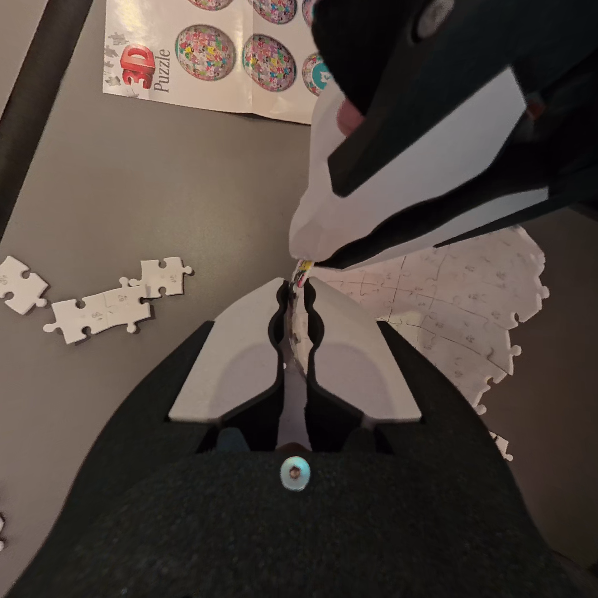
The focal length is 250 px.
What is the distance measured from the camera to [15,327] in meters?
0.163

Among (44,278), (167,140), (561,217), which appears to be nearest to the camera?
(44,278)

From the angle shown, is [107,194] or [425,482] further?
[107,194]

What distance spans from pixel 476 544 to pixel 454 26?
0.081m

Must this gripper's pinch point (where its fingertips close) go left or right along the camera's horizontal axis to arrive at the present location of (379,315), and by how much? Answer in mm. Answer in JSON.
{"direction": "right", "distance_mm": 67}

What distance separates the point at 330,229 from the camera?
0.087m

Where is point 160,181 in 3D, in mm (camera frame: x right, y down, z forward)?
(-103, -87, 186)

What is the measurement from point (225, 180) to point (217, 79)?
8.1 cm

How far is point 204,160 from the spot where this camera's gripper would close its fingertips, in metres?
0.131

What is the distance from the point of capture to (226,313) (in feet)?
0.325

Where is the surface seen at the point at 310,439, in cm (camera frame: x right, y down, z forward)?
(0.9, 11.2, 20.0)

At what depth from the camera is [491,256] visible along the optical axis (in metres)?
0.141

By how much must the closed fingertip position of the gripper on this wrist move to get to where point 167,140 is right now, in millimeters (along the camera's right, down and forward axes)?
(-98, -109, 46)

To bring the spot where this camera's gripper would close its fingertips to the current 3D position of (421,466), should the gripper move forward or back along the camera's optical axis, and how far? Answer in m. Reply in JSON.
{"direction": "back", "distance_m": 0.089}

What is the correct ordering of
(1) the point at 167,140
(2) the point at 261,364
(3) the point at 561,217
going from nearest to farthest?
(2) the point at 261,364 < (1) the point at 167,140 < (3) the point at 561,217

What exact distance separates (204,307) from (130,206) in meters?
0.089

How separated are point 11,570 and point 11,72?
322 mm

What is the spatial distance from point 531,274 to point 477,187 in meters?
0.077

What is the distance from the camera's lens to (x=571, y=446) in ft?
0.839

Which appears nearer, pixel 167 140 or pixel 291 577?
pixel 291 577

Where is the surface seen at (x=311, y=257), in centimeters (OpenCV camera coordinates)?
(0.6, -1.8, 11.0)

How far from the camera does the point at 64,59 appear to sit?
6.96 inches

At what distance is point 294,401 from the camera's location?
0.199 metres

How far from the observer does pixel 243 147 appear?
0.201m

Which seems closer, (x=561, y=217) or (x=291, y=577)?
(x=291, y=577)

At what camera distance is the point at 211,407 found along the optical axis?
6.5cm
